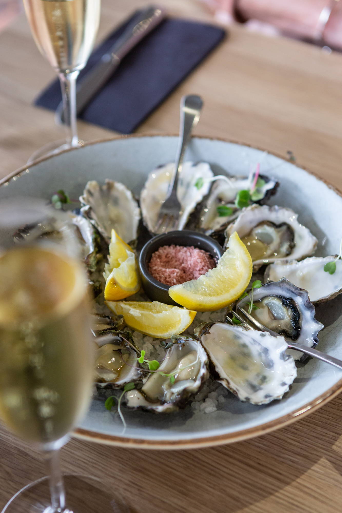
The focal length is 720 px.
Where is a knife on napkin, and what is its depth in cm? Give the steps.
Location: (114, 56)
Edges: (59, 119), (158, 6)
Apparent size = sqrt((158 - 59)**2 + (119 - 6)**2) = 150 px
Real size ~ 14.9 cm
Distance = focal length * real size / apparent size = 720 * 14.9 / 150 = 71.5 cm
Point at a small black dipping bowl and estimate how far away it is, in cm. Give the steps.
Location: (169, 240)
Edges: (142, 284), (203, 234)
Apparent size = sqrt((203 - 142)**2 + (284 - 234)**2) = 79 px
Real size ~ 5.6 cm
Distance = focal length * real size / apparent size = 720 * 5.6 / 79 = 51.0 cm
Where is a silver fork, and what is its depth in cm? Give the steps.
Location: (184, 139)
Edges: (164, 233), (193, 94)
Apparent size = sqrt((193 - 164)**2 + (233 - 94)**2) = 142 px
Real size ~ 11.1 cm
Distance = focal length * real size / apparent size = 720 * 11.1 / 142 = 56.3 cm
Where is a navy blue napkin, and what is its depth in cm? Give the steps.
Location: (142, 73)
Edges: (50, 108), (217, 27)
Apparent size = sqrt((217 - 50)**2 + (108 - 27)**2) = 186 px
Real size ~ 18.2 cm
Distance = focal length * real size / apparent size = 720 * 18.2 / 186 = 70.5 cm
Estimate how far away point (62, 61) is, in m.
0.553
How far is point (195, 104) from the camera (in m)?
0.590
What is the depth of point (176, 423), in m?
0.420
